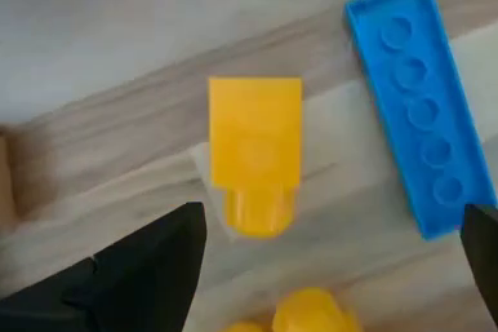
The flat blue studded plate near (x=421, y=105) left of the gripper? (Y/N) N
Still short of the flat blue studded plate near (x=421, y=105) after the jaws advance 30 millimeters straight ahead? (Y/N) Y
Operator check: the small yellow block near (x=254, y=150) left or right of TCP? The answer is left.
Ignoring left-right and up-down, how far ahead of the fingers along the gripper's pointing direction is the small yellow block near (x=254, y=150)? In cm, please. 3.4 centimeters more.
